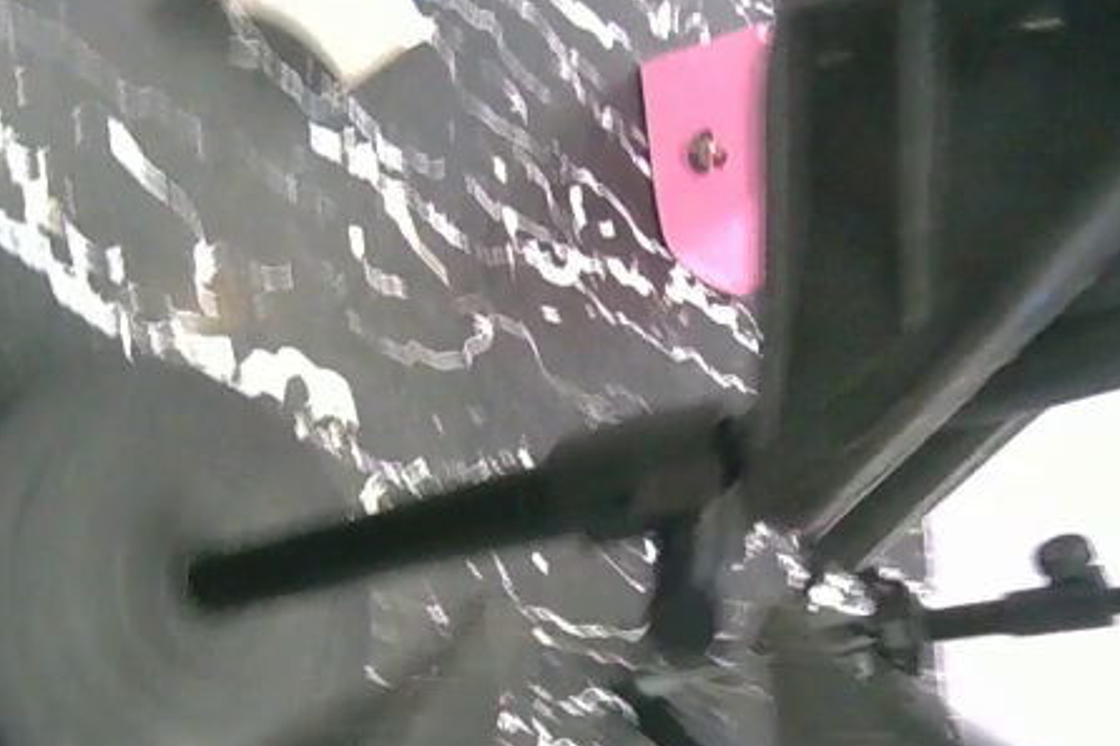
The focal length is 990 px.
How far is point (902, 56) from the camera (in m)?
0.143
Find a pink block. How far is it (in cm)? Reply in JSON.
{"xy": [701, 91], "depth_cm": 47.6}
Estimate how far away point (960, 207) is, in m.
0.142
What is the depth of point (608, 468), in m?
0.171
